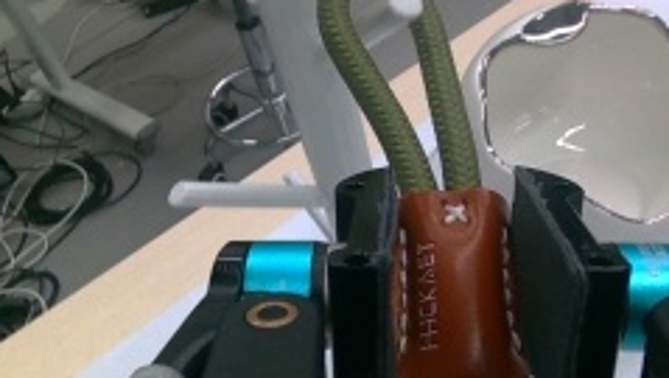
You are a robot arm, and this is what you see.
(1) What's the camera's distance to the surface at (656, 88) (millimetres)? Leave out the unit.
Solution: 295
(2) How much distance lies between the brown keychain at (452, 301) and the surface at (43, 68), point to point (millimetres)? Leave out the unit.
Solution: 1734
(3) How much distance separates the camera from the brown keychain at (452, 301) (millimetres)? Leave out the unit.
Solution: 99
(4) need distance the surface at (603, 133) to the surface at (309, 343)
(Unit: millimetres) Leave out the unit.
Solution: 285
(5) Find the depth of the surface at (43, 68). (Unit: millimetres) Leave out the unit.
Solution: 1628
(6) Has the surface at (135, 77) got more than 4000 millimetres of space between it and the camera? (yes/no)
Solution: No.
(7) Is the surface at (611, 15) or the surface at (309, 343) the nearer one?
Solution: surface at (309, 343)
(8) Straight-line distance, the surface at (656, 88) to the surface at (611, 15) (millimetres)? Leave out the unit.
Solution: 44
